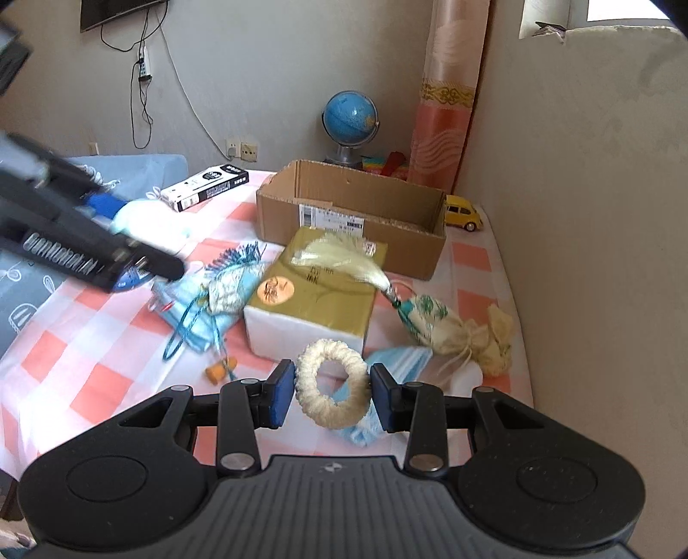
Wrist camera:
Can you tell me which is farther away, the cream tassel seen at column 339, row 254 or the black-and-white carton seen at column 207, row 188? Answer: the black-and-white carton
Give me the depth of the fringed blue pouch seen at column 215, row 292. Answer: 257 millimeters
Give the depth of the globe seen at column 350, row 117 relative to the camera. Answer: 999 millimeters
depth from camera for the yellow toy car seen at column 463, row 212 Answer: 471 millimeters
The gold box seen at column 312, row 296 and the globe seen at column 350, row 117: distance? Answer: 977 millimeters
